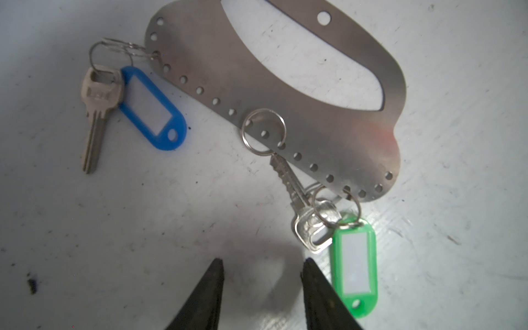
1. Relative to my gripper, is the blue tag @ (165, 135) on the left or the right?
Left
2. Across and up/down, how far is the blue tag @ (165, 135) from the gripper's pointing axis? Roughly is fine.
Left by 0.05 metres and up by 0.06 metres
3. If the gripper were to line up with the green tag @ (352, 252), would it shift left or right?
Right
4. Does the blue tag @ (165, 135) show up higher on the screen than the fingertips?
Yes
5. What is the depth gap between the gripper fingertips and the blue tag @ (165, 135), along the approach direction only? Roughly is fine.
0.03 metres
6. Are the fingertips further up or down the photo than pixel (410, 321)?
Up
